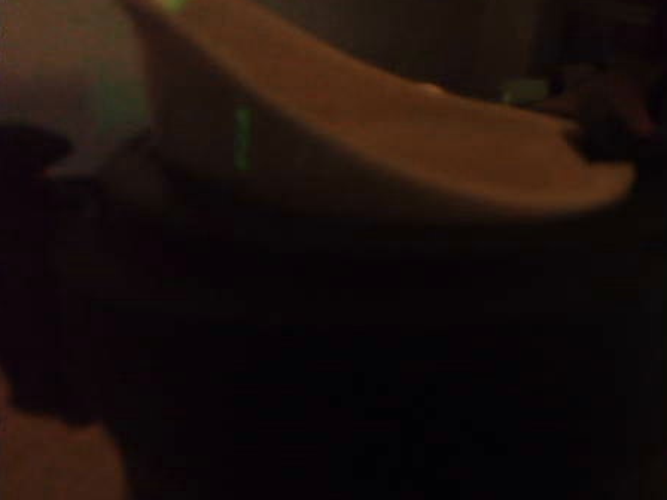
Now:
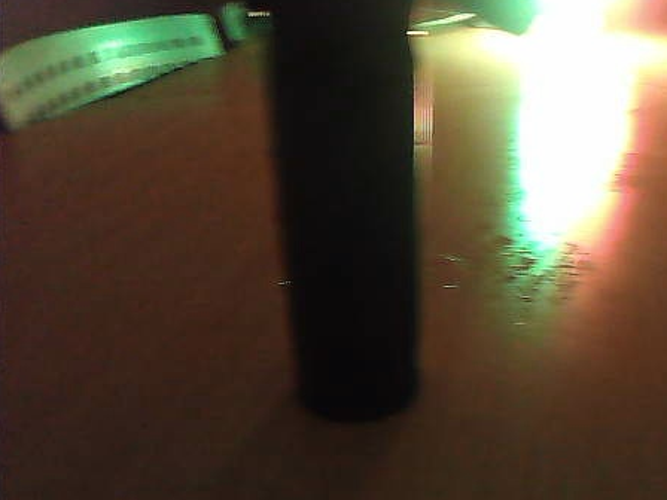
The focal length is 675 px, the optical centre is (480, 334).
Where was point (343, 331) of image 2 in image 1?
out of view
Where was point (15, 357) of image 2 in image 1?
out of view
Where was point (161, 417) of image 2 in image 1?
out of view
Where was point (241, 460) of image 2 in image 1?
out of view
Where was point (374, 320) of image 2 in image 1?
out of view
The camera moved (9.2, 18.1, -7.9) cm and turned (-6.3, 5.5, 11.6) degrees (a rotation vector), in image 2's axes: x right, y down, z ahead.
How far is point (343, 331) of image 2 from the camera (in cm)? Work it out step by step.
In image 1: out of view, so can't triangulate
Depth ≈ 32.0 cm
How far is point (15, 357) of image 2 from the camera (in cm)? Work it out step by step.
In image 1: out of view, so can't triangulate
Depth ≈ 38.4 cm
